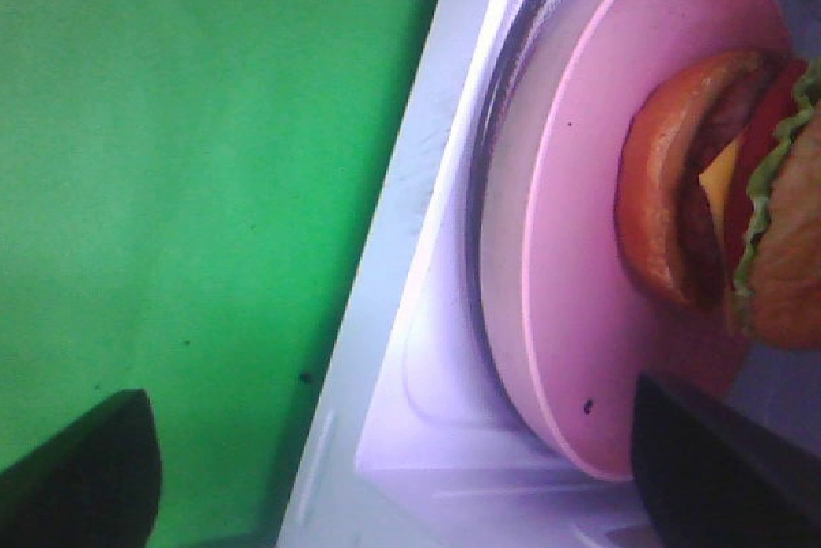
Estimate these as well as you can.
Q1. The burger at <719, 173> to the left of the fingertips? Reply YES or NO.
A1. NO

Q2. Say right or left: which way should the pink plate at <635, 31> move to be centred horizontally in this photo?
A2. Left

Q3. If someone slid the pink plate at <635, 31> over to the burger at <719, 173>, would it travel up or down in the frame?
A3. Down

